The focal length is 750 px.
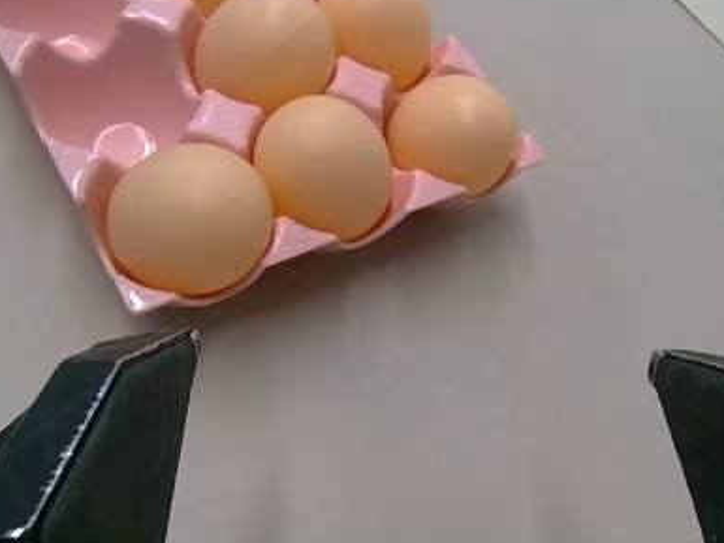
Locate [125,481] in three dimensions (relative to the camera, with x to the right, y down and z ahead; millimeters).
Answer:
(-23, 20, 71)

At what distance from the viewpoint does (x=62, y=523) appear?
0.059 m

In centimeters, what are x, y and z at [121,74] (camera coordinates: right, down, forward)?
(-7.2, -5.9, 22.8)

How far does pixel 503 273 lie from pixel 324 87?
0.082m

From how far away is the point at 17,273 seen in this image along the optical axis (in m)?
0.221

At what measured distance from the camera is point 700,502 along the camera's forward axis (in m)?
0.090

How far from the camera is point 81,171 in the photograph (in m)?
0.204

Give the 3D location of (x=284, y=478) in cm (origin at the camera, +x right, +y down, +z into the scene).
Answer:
(-2.0, 5.4, 19.0)

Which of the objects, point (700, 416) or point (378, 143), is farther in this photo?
point (378, 143)

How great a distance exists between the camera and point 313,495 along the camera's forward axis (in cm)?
18.9

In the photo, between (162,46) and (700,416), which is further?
(162,46)

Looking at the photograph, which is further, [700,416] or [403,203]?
[403,203]

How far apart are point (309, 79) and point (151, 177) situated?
0.187ft

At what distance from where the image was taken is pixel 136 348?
0.278 feet

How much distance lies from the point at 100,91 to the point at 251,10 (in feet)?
0.172

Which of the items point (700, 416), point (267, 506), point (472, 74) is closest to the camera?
point (700, 416)

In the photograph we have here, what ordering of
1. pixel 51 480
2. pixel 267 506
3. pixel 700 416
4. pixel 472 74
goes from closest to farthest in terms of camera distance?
pixel 51 480 < pixel 700 416 < pixel 267 506 < pixel 472 74

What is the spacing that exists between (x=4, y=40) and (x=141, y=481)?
19.4 cm

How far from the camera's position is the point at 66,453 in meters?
0.063

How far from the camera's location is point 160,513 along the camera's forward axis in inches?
3.29

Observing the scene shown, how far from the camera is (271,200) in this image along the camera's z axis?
20.5 centimetres

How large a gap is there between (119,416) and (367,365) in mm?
148

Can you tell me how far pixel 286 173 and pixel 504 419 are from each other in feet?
0.303
